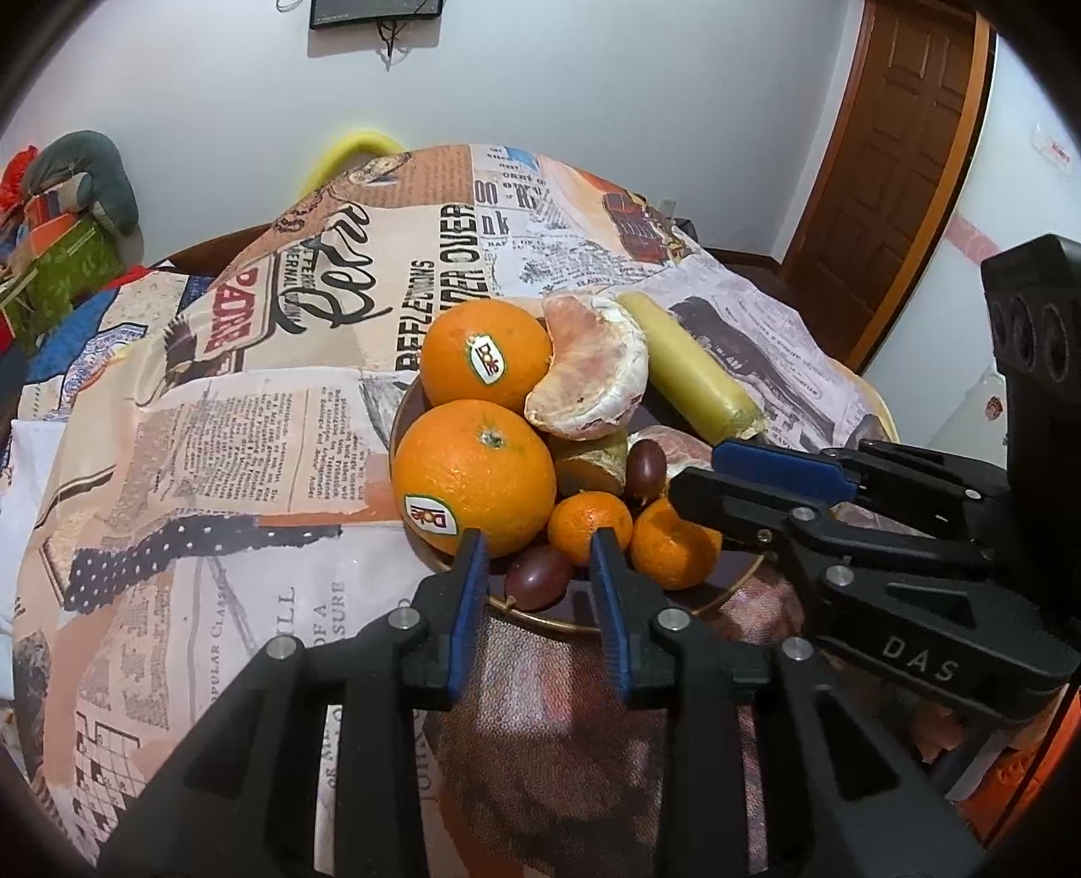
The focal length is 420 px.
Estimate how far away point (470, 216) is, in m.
0.438
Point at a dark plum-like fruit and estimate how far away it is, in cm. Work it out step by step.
Location: (538, 575)
Edge pixels: (514, 609), (561, 550)
Span in the image = √((561 - 514)² + (609 - 550)²) = 75 px
Real span ≈ 2.7 cm
Depth = focal length · real span / span in the image = 420 · 2.7 / 75 = 15.1 cm
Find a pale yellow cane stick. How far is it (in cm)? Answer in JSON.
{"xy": [696, 367], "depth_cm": 20.9}
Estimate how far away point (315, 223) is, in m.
0.437
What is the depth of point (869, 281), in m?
1.435
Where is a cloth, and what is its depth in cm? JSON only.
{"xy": [236, 440], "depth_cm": 17.1}
